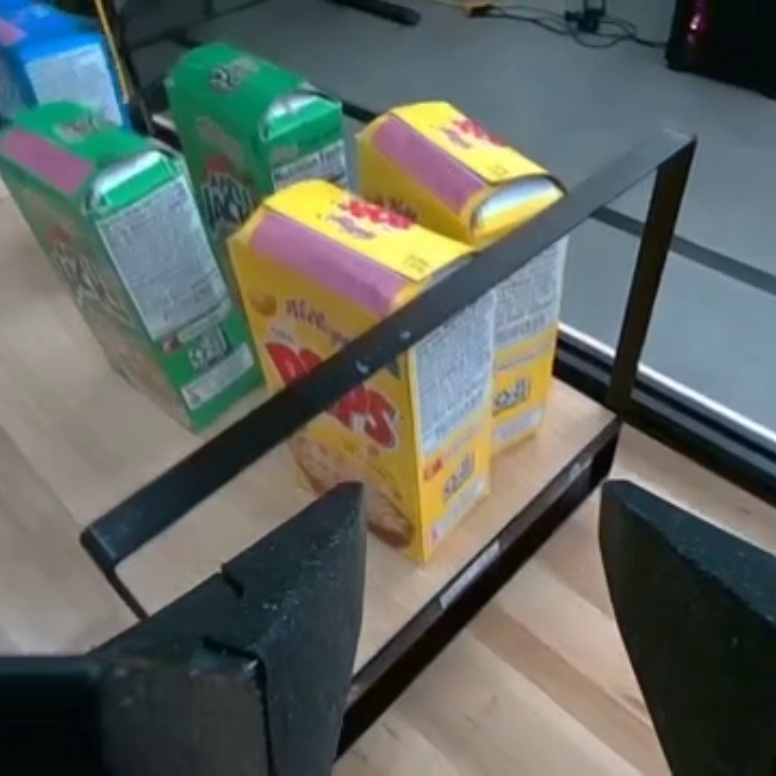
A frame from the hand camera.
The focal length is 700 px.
**Question:** Would the test x > width / 2 evaluate to true for the blue box near (39,54)?
**Answer:** No.

**Question:** Which way should a virtual pan shift the view, left or right, so that the blue box near (39,54) drifts toward the edge?
**Answer:** Right.

